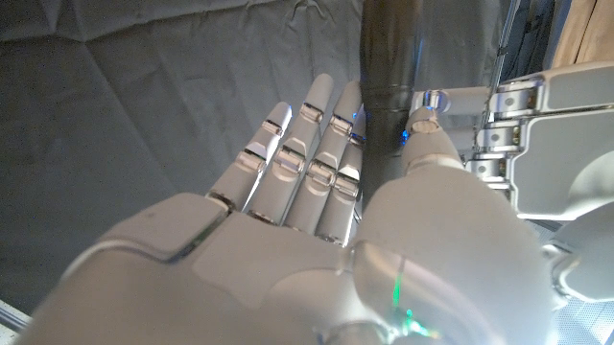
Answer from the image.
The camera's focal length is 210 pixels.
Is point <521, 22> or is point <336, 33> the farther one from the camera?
point <521, 22>
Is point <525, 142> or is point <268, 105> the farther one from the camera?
point <268, 105>
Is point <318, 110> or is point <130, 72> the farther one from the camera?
point <130, 72>
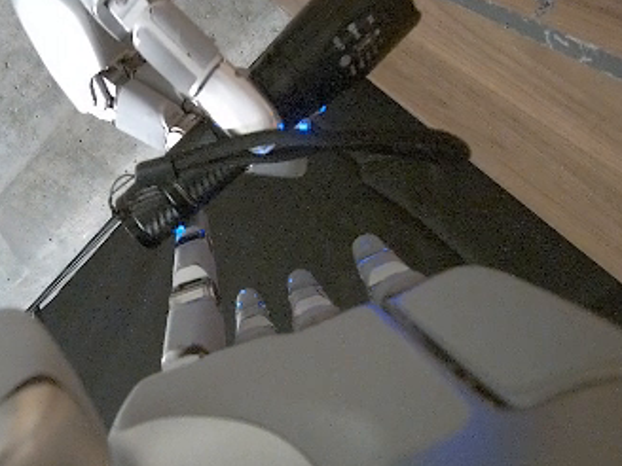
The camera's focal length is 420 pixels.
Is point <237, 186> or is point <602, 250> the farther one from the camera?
point <237, 186>
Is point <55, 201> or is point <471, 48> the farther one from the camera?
point <55, 201>
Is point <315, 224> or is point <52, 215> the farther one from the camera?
point <52, 215>
